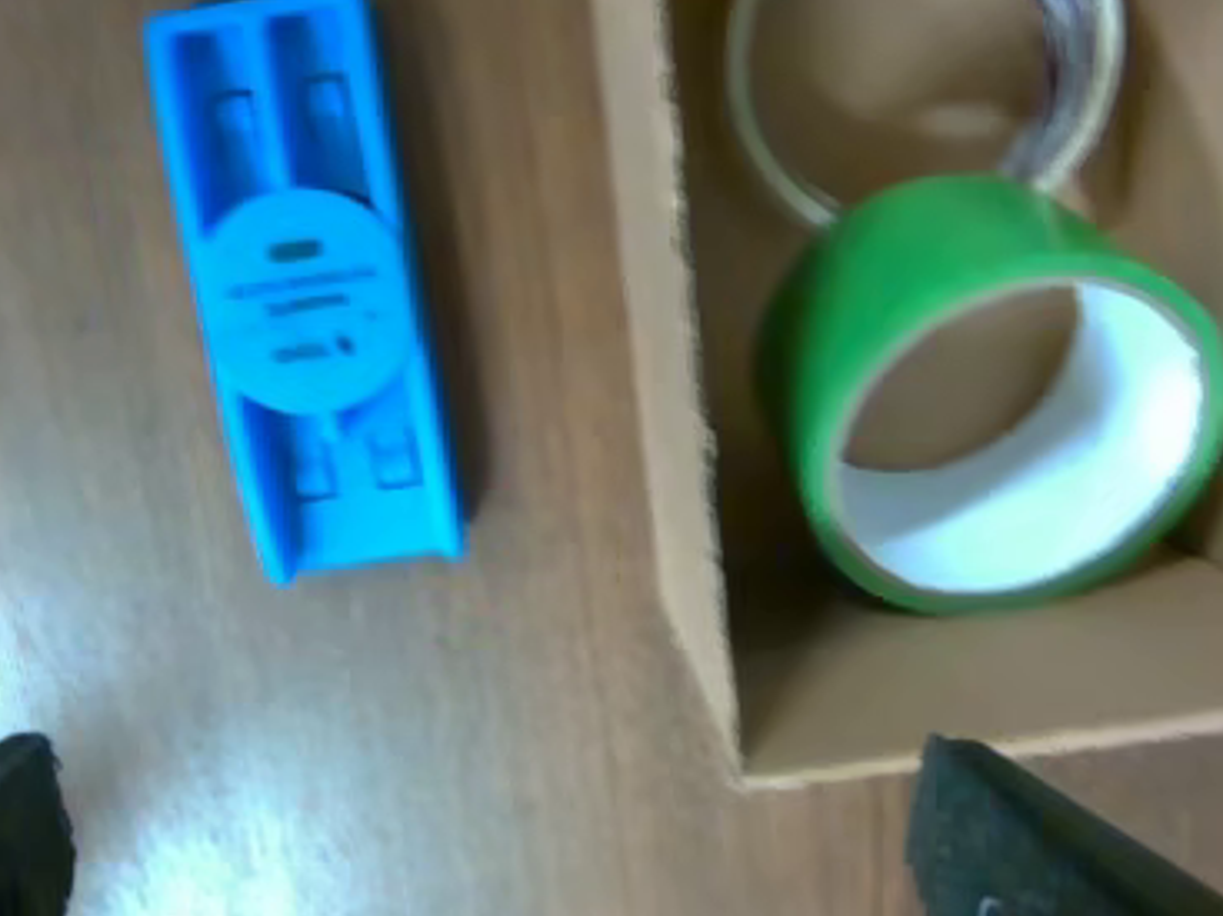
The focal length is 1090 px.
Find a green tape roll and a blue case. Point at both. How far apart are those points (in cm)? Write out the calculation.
Green tape roll: pixel (994, 531), depth ≈ 26.4 cm
Blue case: pixel (261, 61), depth ≈ 26.0 cm
Offset across the image ≈ 21.2 cm
Depth offset = 26.4 − 26.0 = 0.4 cm
Distance = √(offset across the image² + depth offset²) = √(21.2² + 0.4²) = 21.2 cm
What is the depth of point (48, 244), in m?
0.28
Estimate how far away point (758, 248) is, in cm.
28.4
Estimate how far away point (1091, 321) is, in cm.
26.2
